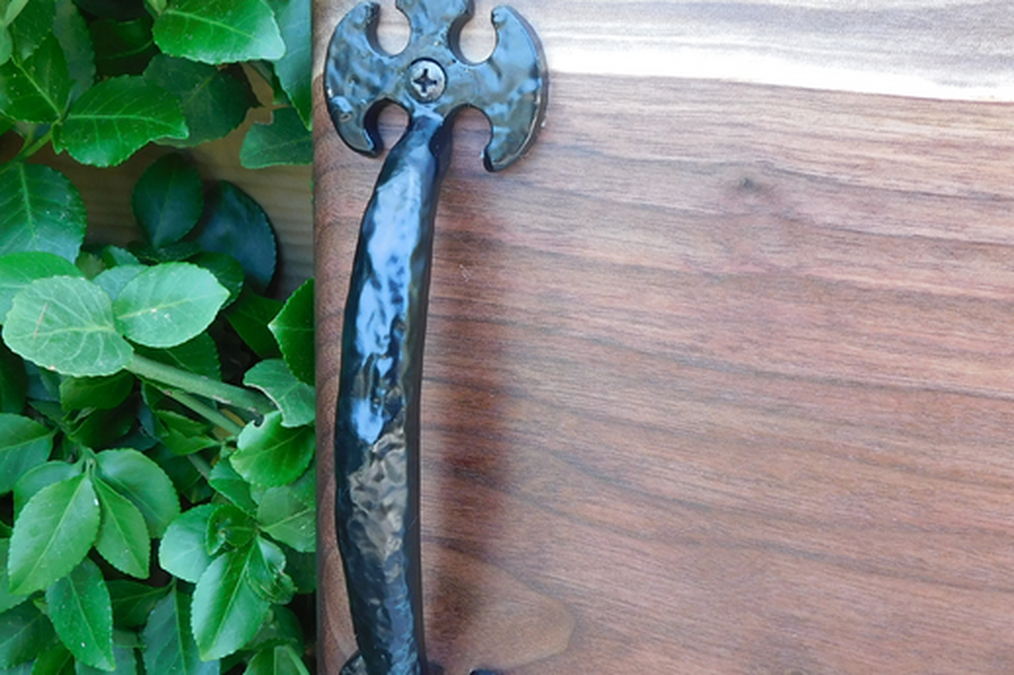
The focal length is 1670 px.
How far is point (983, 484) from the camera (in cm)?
32.3
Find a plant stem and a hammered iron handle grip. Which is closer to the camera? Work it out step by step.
Plant stem: pixel (194, 384), depth ≈ 43.9 cm
Hammered iron handle grip: pixel (396, 364), depth ≈ 34.0 cm
Comparison: 34.0 < 43.9
Closer to the camera: hammered iron handle grip
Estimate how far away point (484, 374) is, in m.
0.353
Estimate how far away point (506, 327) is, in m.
0.350
